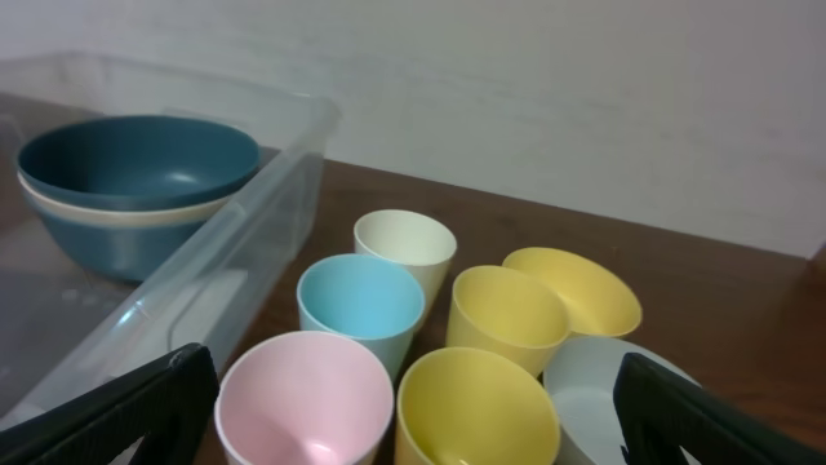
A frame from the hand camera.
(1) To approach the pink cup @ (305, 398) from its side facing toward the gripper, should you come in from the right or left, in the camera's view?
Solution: Right.
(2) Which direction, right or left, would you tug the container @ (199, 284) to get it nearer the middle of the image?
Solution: Right.
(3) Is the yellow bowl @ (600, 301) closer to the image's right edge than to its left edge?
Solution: Yes.
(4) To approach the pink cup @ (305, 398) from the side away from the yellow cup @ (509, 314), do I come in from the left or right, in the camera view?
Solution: Left.
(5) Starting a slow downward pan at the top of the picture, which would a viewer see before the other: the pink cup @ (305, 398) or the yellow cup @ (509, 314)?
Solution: The yellow cup.
